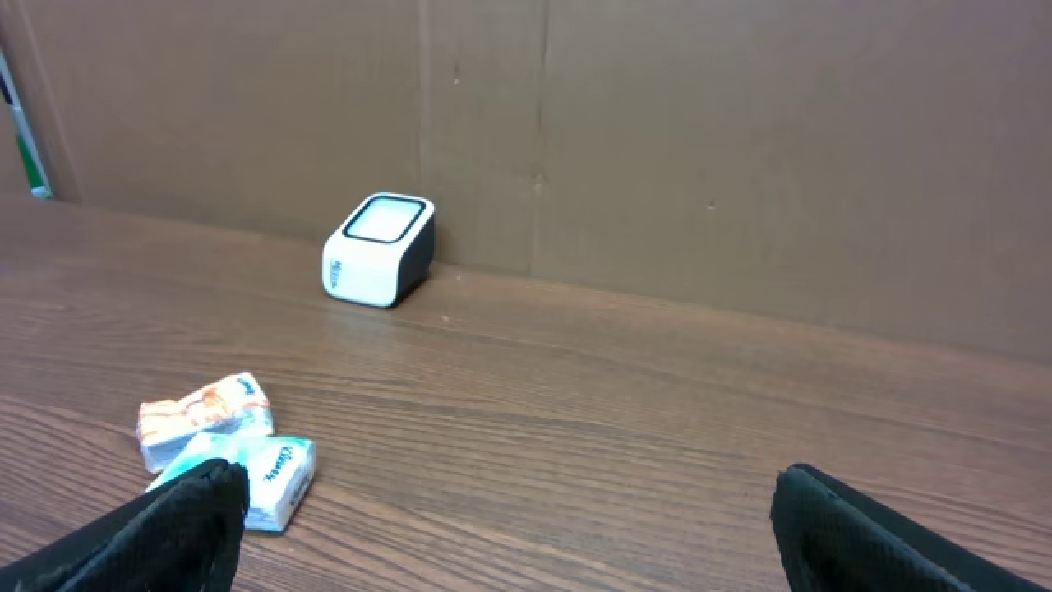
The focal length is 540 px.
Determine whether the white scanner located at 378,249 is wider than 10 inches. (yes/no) no
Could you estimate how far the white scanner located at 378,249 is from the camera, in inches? 21.5 inches
